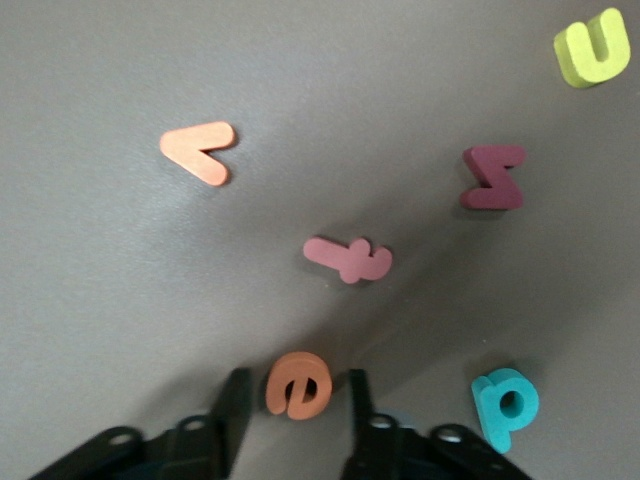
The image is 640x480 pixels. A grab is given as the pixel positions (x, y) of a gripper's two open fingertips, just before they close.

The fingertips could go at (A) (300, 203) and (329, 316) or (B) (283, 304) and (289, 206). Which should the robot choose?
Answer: A

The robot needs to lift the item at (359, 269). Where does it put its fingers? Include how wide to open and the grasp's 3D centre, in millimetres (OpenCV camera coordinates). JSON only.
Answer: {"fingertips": [[345, 305], [347, 208]], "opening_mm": 38, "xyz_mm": [9, 5, 151]}

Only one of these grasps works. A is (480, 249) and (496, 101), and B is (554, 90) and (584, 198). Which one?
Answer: A

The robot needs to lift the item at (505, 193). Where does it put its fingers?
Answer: [[487, 125], [489, 227]]

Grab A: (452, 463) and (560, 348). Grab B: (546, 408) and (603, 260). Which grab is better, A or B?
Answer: A

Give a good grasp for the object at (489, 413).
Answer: [[461, 442], [540, 358]]

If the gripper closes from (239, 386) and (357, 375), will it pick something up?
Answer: Yes

